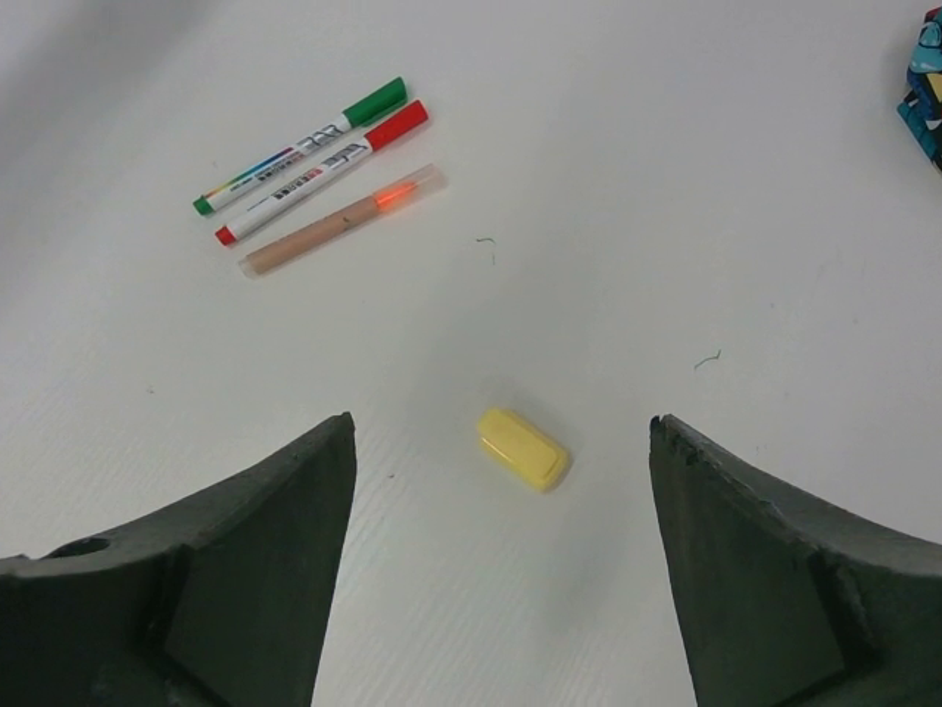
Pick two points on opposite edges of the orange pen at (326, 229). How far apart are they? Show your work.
Physical size ≈ 12.0 cm
Opposite edges: (244, 270), (441, 173)
Size in the image = √((441 − 244)² + (270 − 173)²) = 220 px
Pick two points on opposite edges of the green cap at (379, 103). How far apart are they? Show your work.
Physical size ≈ 3.9 cm
Opposite edges: (350, 122), (405, 87)
Size in the image = √((405 − 350)² + (122 − 87)²) = 65 px
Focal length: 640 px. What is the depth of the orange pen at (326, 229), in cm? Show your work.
Distance from the camera = focal length × physical size ÷ size in the image = 640 × 12.0 ÷ 220 = 34.9 cm
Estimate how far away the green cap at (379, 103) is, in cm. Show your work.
Distance from the camera = focal length × physical size ÷ size in the image = 640 × 3.9 ÷ 65 = 38.4 cm
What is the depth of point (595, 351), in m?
0.33
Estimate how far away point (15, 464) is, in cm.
31.2
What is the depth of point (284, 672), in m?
0.10
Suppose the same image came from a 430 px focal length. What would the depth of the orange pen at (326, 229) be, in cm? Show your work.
Distance from the camera = focal length × physical size ÷ size in the image = 430 × 12.0 ÷ 220 = 23.5 cm
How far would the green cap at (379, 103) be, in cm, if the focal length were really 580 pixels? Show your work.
Distance from the camera = focal length × physical size ÷ size in the image = 580 × 3.9 ÷ 65 = 34.8 cm
